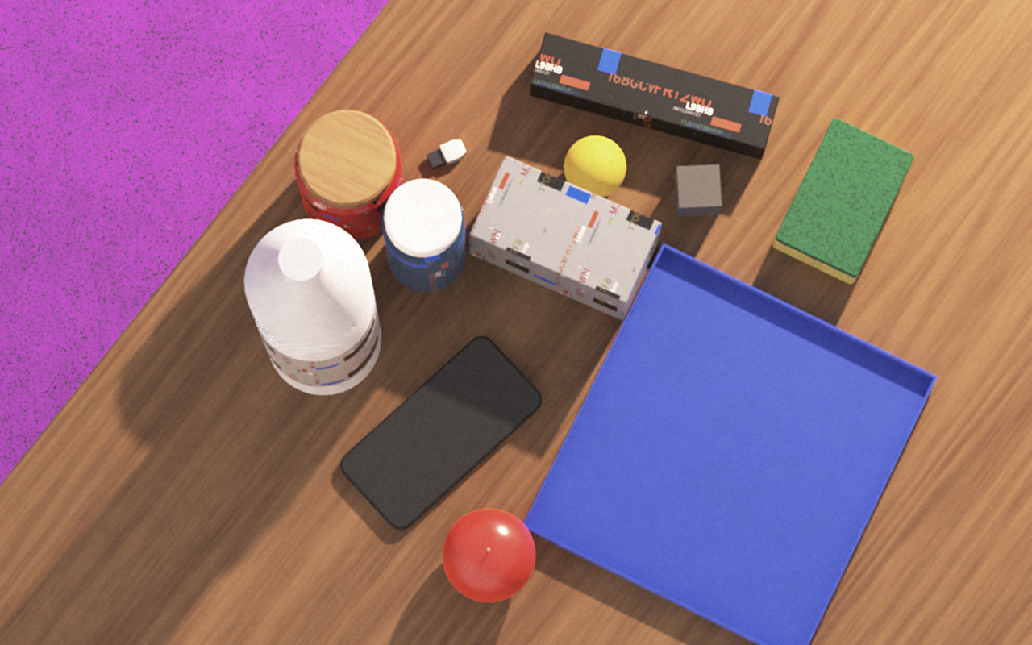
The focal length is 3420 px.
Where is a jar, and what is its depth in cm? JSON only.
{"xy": [424, 235], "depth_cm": 249.4}
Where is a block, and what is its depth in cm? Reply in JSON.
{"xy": [697, 190], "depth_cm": 261.4}
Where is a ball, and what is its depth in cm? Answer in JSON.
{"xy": [595, 165], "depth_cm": 260.2}
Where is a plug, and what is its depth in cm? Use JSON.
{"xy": [447, 154], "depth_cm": 264.1}
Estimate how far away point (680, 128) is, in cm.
262.7
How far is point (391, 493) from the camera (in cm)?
259.6
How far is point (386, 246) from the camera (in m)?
2.542
